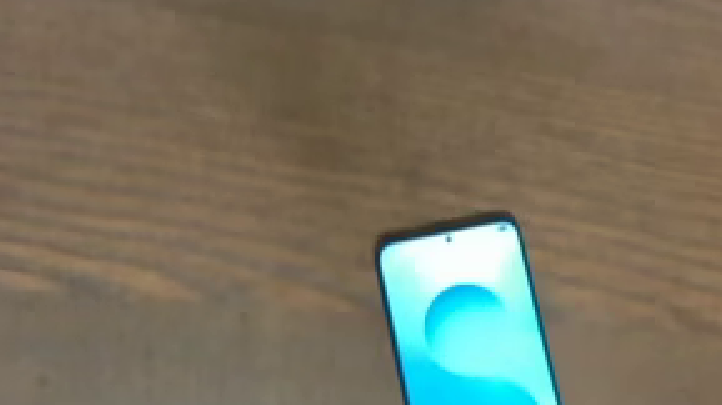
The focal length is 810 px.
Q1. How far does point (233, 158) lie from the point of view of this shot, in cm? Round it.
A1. That's 42 centimetres.

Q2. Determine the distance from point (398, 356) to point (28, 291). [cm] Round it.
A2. Best guess: 17 centimetres.

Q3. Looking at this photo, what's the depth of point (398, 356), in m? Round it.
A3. The camera is 0.40 metres from point (398, 356).

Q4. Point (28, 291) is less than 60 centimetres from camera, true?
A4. yes

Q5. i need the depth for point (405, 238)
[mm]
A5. It's 412 millimetres away.

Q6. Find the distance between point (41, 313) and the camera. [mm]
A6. About 393 millimetres from the camera.

